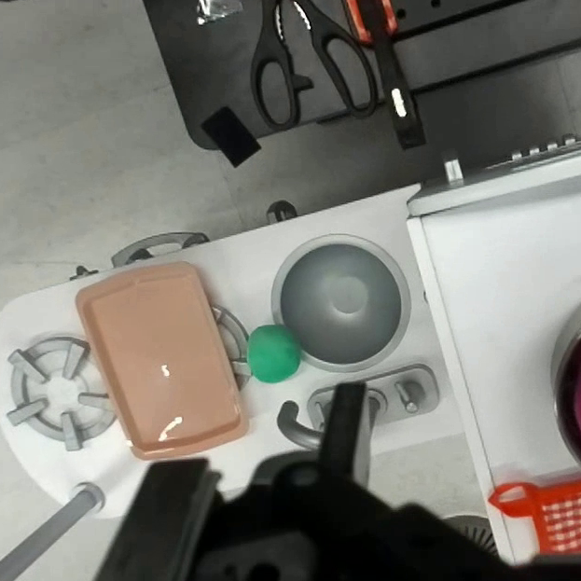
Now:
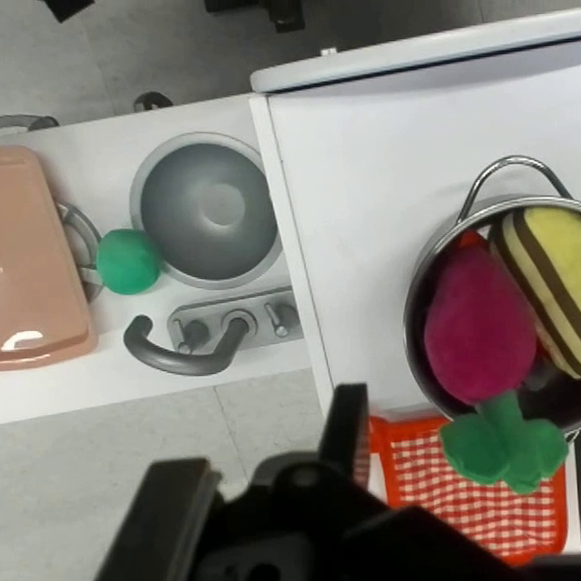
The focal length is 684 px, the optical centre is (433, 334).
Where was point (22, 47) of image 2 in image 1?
[163, 170]
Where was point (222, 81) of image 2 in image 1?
[334, 183]
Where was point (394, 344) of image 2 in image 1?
[545, 419]
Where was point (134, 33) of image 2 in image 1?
hidden
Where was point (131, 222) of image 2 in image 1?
[273, 318]
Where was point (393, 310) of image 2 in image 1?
[541, 389]
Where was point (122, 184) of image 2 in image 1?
[264, 285]
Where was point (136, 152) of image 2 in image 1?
[275, 257]
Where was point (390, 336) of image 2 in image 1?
[534, 410]
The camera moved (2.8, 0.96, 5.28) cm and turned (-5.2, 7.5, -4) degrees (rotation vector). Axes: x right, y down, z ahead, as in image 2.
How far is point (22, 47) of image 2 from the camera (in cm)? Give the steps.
In image 1: (163, 170)
Lens distortion: small
Corrected for the turn = (163, 170) rotated by (5.2, -7.5, 4) degrees = (59, 66)
Shift in x = 59 − 22 = 37 px
Pixels from centre = 59 − 433 = -374 px
Depth = (focal length × move right − pixels from centre × move ahead) / shift = (684 × 2.8 − (-374) × 5.28) / 37 = (1915.2 − (-1974.72)) / 37 = 3889.92 / 37 = 105.1 cm
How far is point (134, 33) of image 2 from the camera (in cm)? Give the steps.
In image 1: hidden, so can't triangulate
Depth ≈ 106.7 cm
